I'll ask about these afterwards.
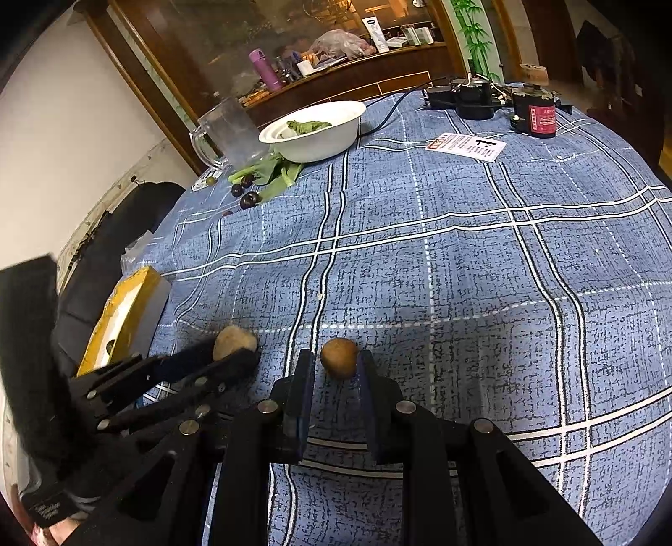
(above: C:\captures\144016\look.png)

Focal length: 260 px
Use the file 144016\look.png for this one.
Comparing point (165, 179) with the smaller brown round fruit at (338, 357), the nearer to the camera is the smaller brown round fruit at (338, 357).
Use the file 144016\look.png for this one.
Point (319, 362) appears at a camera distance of 0.149 metres.
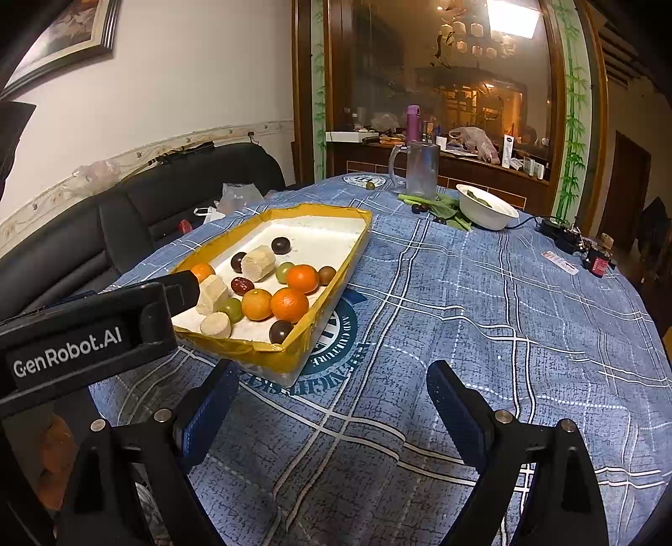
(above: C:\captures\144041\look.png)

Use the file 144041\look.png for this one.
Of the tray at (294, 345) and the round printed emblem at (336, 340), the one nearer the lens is the tray.
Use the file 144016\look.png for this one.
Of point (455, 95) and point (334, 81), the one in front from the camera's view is point (455, 95).
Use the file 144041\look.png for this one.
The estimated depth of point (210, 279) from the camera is 0.256 metres.
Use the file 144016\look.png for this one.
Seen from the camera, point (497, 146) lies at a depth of 0.201 metres.
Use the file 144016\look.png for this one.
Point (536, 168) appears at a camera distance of 0.162 metres.
